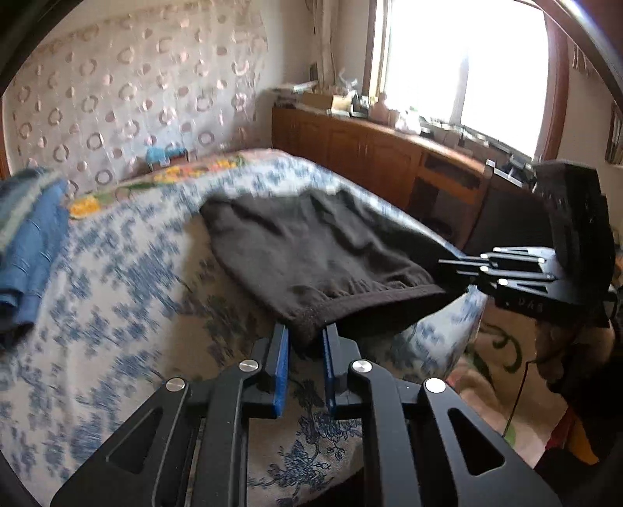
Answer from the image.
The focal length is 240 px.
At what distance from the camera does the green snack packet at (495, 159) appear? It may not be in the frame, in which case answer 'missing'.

missing

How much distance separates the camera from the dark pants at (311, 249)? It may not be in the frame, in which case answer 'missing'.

~0.238 meters

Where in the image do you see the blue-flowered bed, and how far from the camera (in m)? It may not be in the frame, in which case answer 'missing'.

(116, 312), 0.172 meters

